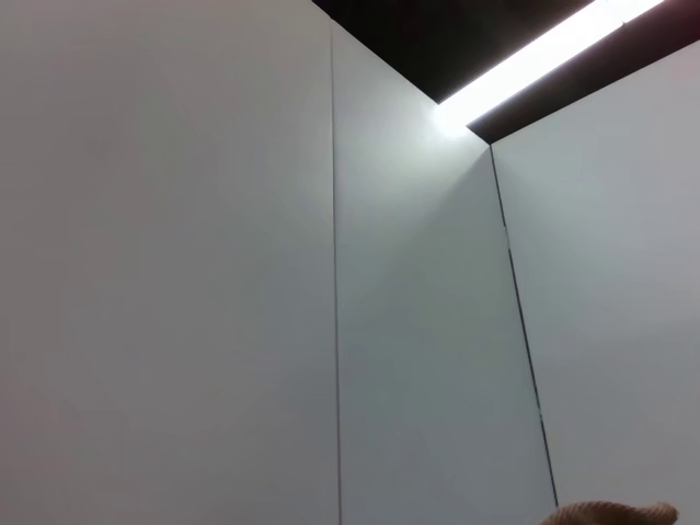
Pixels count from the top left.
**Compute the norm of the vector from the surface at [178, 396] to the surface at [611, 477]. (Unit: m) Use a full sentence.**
The surface at [178, 396] and the surface at [611, 477] are 0.629 m apart.

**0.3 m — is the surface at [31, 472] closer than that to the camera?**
Nope

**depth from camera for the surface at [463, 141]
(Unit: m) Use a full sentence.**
In this image, the depth of the surface at [463, 141] is roughly 1.188 m.

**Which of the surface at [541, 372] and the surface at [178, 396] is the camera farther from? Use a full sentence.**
In this photo, of the surface at [541, 372] and the surface at [178, 396], the more distant one is the surface at [541, 372].

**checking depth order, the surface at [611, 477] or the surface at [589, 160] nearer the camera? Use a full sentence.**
Between the surface at [611, 477] and the surface at [589, 160], the one that comes first in depth is the surface at [611, 477].

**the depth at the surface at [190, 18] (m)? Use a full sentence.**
By my estimate, the surface at [190, 18] is 0.739 m from the camera.

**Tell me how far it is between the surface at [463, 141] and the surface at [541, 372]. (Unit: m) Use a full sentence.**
Between the surface at [463, 141] and the surface at [541, 372], the distance is 0.423 m.

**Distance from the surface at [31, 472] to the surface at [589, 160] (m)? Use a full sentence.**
The Euclidean distance from the surface at [589, 160] to the surface at [31, 472] measures 0.933 m.

